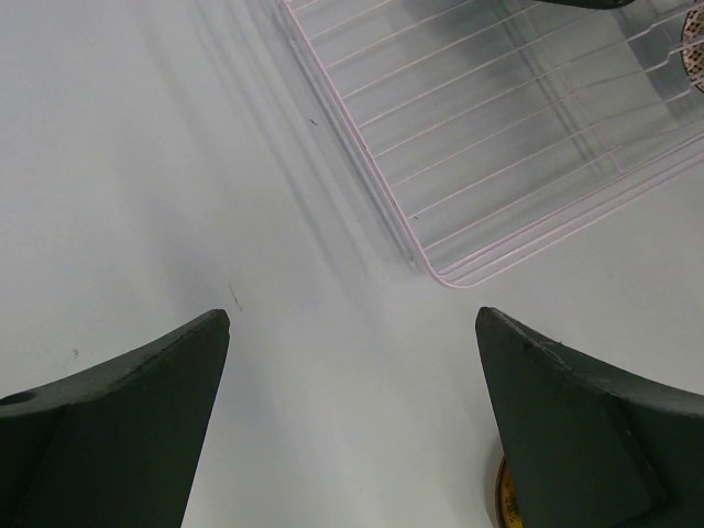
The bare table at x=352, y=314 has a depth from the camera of 36.7cm.
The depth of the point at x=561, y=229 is 38.3cm.
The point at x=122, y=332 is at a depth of 35.7cm.
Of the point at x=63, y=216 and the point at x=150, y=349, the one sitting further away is the point at x=63, y=216.
